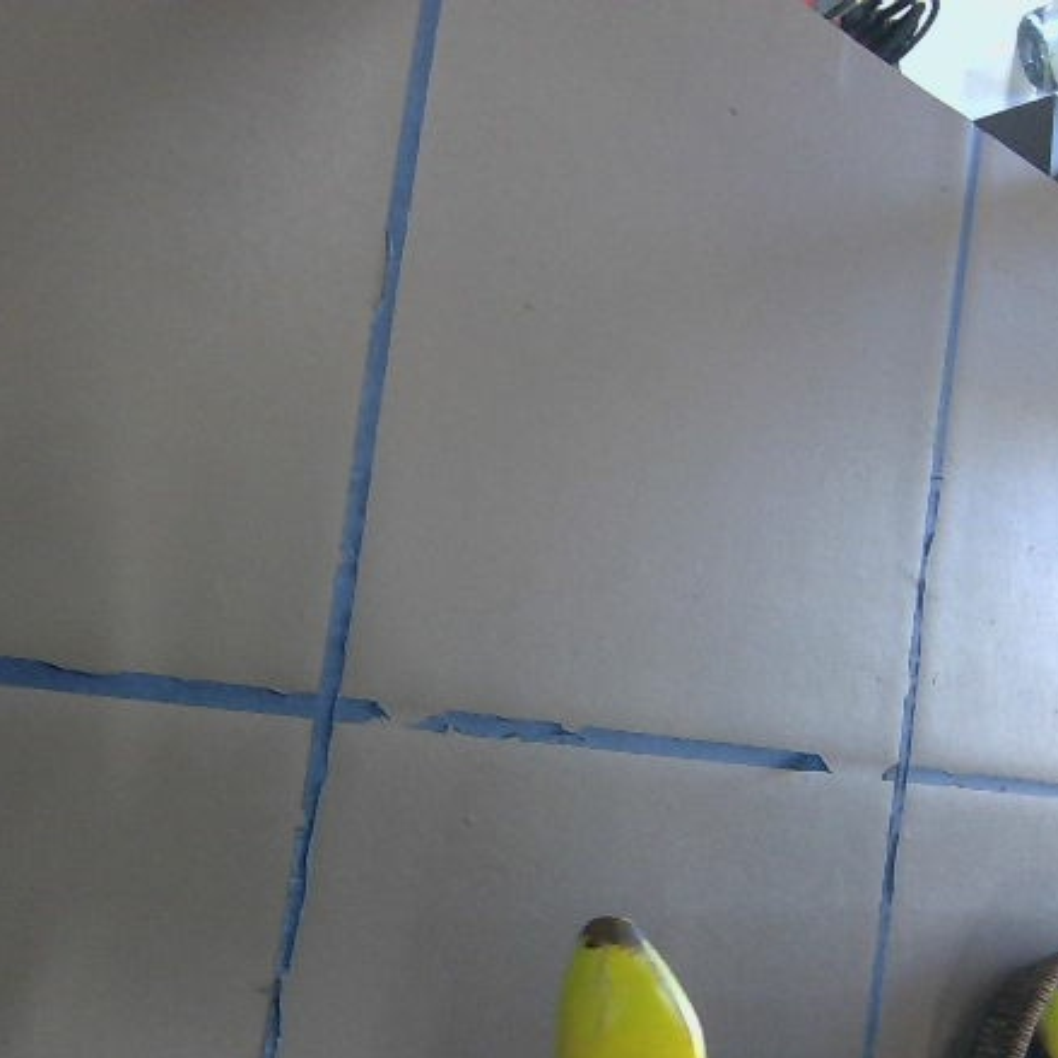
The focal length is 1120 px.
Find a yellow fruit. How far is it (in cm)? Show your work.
Pixel: (630, 1035)
Edges: (560, 1036), (702, 1036)
Apparent size = 702 − 560 = 142 px
Physical size ≈ 3.9 cm
Depth = focal length × physical size ÷ apparent size = 1120 × 3.9 ÷ 142 = 30.8 cm
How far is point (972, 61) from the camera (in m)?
0.847
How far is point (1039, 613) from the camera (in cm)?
74.0
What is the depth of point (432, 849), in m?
0.472
